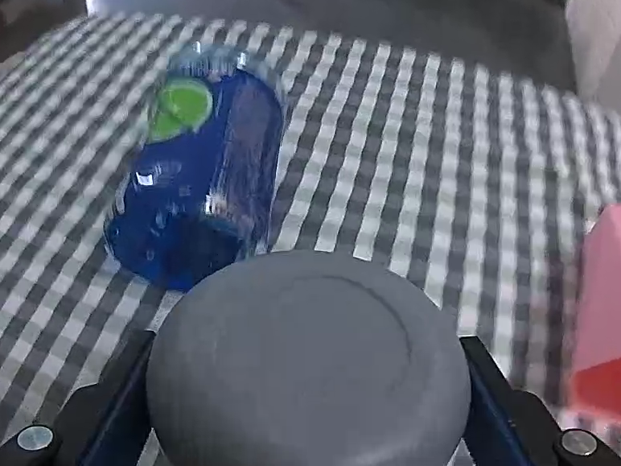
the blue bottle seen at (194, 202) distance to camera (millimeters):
174
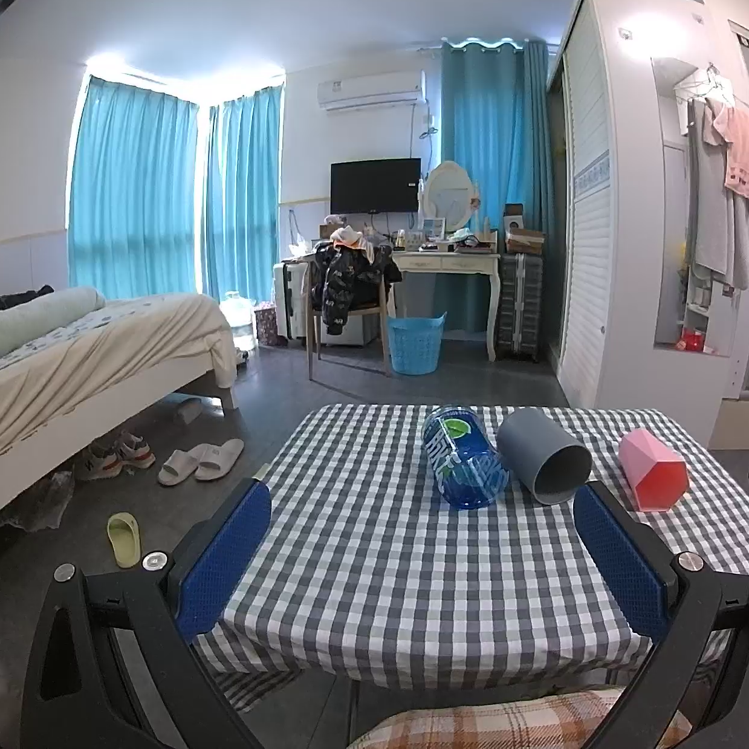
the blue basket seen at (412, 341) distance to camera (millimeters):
2102
